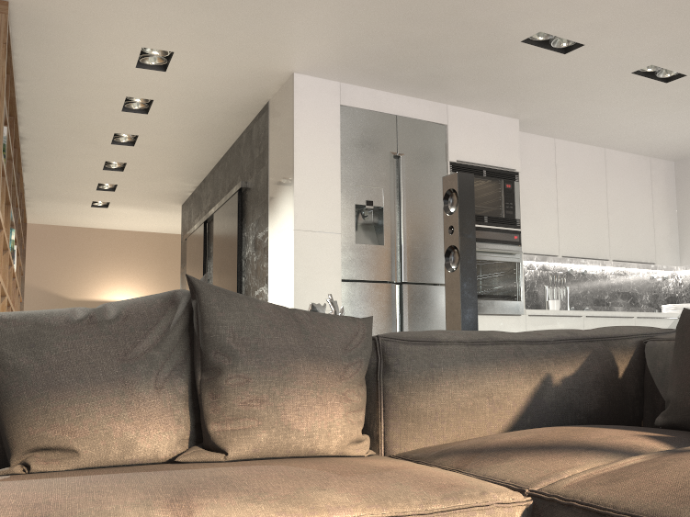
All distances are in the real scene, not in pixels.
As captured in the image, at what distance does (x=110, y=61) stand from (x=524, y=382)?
3.99m

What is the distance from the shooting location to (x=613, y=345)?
2267mm

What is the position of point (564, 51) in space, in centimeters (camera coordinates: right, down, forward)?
(136, -129, 490)

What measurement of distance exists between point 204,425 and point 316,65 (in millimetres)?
3903

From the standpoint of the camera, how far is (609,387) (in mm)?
2169

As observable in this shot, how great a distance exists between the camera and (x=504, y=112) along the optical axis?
6.08 metres

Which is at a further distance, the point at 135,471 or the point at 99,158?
the point at 99,158

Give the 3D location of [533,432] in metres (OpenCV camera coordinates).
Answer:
(0.43, 0.40, 1.82)

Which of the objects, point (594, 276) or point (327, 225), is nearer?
point (327, 225)

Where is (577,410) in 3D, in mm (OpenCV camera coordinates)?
(625, 414, 2119)

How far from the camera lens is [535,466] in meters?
1.47

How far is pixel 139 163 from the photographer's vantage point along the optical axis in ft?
25.7

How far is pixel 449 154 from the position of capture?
5.88 metres

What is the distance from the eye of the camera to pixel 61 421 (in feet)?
5.21

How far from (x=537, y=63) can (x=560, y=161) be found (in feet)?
6.02

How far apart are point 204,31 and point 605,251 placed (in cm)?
393

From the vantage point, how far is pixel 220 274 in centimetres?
721

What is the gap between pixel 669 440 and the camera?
5.06 ft

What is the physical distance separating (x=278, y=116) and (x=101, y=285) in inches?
250

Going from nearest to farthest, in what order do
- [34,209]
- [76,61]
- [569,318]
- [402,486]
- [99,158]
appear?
[402,486]
[76,61]
[569,318]
[99,158]
[34,209]

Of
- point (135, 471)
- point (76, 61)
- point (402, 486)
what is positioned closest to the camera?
point (402, 486)

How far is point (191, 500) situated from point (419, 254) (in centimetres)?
446

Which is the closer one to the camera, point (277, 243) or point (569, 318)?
point (277, 243)
